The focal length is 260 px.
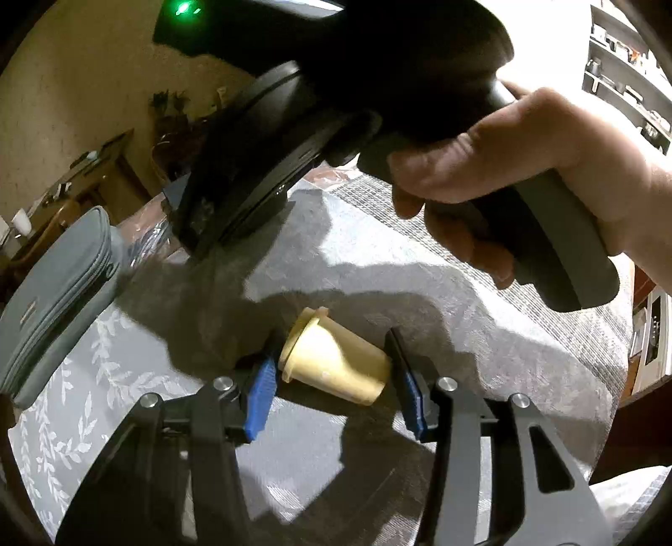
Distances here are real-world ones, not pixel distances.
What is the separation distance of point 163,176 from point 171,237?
140.7cm

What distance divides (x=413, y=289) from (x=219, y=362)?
0.375 ft

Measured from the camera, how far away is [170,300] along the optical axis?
14.3cm

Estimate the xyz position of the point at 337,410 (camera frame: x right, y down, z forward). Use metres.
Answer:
(0.002, 0.062, 0.105)

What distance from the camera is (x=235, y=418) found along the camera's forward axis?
0.201 feet

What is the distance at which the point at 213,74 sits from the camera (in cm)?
102.2

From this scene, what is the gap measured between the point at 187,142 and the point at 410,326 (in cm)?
142.8

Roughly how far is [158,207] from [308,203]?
0.508ft

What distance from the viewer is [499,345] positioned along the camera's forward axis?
11.9cm

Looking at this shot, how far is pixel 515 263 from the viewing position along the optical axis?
0.084 m

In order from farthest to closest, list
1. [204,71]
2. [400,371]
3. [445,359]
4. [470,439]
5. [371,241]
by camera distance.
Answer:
[204,71]
[371,241]
[445,359]
[400,371]
[470,439]

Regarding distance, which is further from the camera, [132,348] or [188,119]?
[188,119]

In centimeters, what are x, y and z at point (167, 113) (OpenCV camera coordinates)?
(-94.2, -91.4, 102.3)

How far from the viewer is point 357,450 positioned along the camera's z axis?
0.093 m

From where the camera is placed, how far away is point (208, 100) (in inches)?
43.99

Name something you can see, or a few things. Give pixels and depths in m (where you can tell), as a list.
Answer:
- grey leaf-patterned tablecloth (126, 399)
- small yellow paper cup (332, 361): 0.091 m

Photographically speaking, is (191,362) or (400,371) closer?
(400,371)

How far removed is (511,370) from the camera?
10.9cm
